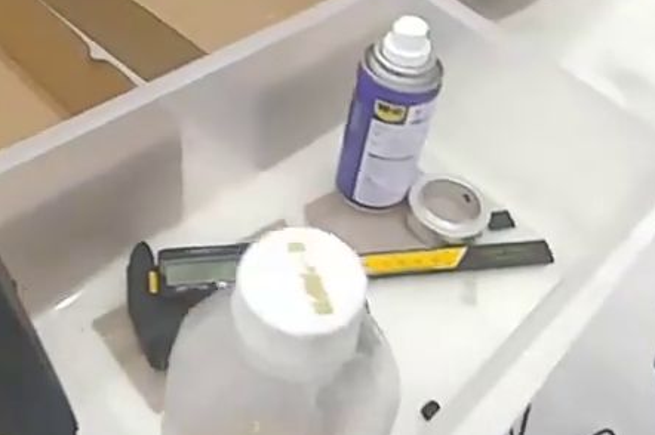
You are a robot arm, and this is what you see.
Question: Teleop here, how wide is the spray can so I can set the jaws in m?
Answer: About 0.042 metres.

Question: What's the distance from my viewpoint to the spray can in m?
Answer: About 0.364 metres.

